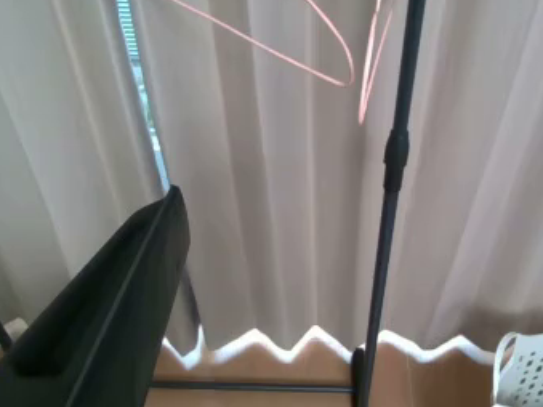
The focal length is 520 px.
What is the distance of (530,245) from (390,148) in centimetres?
58.4

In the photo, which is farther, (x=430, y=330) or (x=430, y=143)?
(x=430, y=330)

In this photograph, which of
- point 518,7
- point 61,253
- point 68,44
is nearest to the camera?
point 518,7

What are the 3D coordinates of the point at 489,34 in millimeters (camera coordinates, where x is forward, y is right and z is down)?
(818, 352, -273)

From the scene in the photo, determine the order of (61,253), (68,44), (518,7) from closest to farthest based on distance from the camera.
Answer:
(518,7) → (68,44) → (61,253)

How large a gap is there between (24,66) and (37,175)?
0.695 ft

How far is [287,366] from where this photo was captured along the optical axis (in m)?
1.402

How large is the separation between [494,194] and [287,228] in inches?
17.27

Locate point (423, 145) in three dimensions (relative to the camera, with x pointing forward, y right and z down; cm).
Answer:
(101.5, 30.3, -11.5)

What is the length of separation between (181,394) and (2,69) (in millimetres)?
859

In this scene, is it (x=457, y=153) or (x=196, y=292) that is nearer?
(x=457, y=153)

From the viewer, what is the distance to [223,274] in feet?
4.088

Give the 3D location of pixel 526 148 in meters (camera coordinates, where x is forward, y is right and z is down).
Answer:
(0.964, 0.494, -0.108)

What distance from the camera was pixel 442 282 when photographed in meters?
1.190

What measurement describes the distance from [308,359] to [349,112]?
2.503 ft

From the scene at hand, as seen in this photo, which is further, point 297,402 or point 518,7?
point 297,402

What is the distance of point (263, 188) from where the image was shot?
1.039 m

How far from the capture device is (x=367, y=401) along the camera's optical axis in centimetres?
117.5

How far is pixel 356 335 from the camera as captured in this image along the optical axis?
4.447ft

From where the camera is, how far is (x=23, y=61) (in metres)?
0.923

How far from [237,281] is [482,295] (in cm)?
61.8

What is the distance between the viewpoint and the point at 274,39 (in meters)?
0.855

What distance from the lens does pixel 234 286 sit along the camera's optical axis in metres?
1.293
